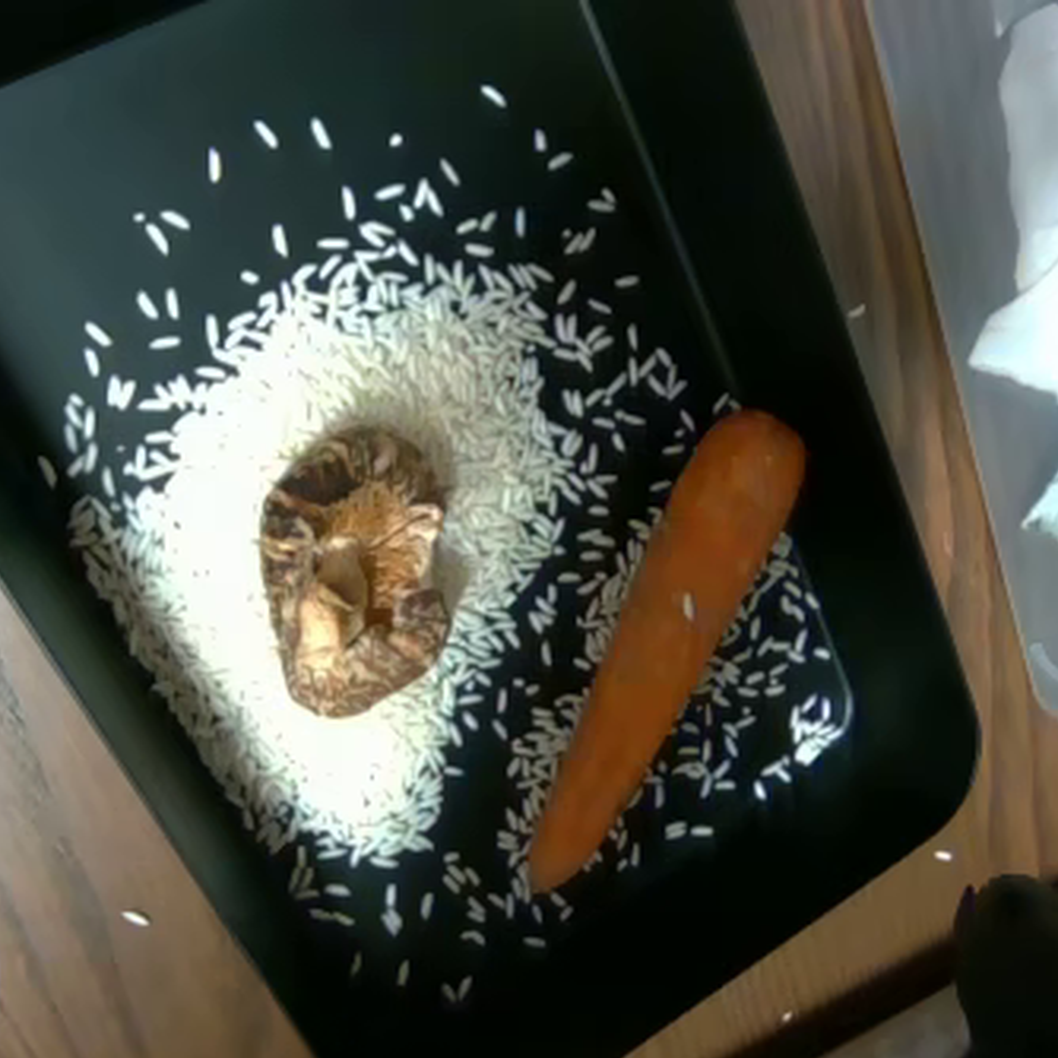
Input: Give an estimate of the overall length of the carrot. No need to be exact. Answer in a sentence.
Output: It measures roughly 13 cm.
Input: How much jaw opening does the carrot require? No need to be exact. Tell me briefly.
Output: Roughly 2 cm.
